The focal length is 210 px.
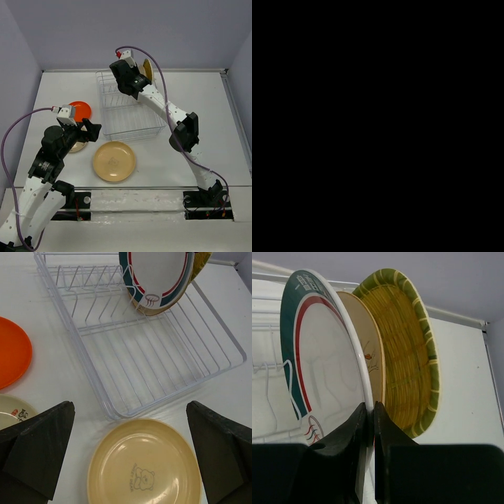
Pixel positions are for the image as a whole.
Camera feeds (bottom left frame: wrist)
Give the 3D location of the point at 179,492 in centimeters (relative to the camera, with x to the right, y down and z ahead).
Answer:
(9.5, 20.1, 35.2)

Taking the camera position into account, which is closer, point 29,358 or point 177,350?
point 29,358

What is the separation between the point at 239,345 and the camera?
568 millimetres

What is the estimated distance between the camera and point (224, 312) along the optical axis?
63.5cm

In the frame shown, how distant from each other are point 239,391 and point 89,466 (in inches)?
16.07

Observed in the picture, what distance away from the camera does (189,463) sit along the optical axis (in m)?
0.379

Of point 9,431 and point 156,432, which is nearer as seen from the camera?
point 9,431

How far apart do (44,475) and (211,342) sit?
0.547 metres

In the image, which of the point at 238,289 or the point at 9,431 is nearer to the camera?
the point at 9,431

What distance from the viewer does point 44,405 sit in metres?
0.351

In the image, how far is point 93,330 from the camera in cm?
44.9

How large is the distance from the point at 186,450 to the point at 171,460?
37 mm

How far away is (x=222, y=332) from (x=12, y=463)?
2.053ft

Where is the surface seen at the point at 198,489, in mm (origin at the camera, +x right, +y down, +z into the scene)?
(130, 199, 356)

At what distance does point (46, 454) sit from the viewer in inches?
4.27

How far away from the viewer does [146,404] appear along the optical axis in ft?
1.349

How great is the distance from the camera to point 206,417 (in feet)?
0.352

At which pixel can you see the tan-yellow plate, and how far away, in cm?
(145,470), 35.3 cm
